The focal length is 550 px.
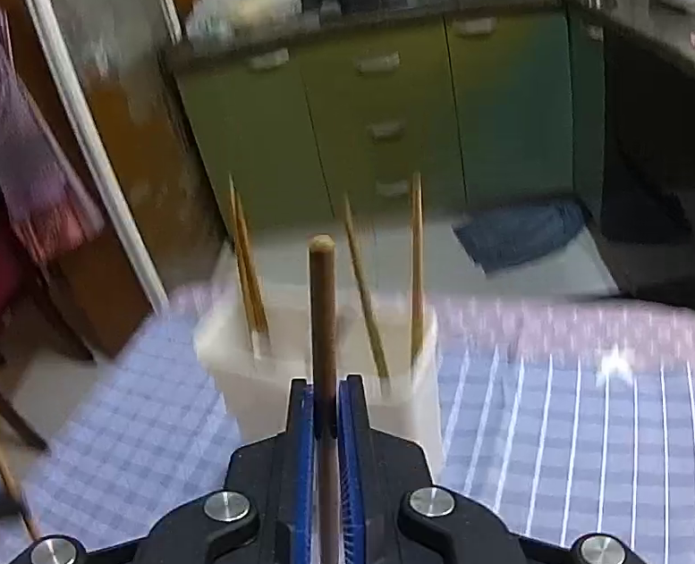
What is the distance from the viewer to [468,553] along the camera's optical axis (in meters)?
0.067

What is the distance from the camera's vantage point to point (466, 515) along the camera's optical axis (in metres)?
0.076

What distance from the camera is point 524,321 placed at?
518 mm

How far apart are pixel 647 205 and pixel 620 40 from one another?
16.36 inches

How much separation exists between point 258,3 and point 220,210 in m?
0.768

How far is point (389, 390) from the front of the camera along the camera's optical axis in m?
0.280

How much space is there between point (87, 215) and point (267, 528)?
1.427 m

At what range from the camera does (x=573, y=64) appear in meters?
1.535

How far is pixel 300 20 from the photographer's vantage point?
166.9cm

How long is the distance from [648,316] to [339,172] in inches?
57.65

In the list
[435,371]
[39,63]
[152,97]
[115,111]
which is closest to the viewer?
[435,371]

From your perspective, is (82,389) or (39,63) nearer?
(39,63)

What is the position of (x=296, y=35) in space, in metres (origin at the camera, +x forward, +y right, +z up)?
(1.554, -0.149, 0.749)

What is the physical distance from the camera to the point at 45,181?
1.182m

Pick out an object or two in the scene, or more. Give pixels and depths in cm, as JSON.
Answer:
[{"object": "darker chopstick", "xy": [325, 318], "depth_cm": 11.2}]

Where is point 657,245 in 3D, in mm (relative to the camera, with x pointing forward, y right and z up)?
(1214, 773, 85)

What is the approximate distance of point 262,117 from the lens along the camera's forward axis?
1728 mm

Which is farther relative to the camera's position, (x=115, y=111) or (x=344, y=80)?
(x=344, y=80)
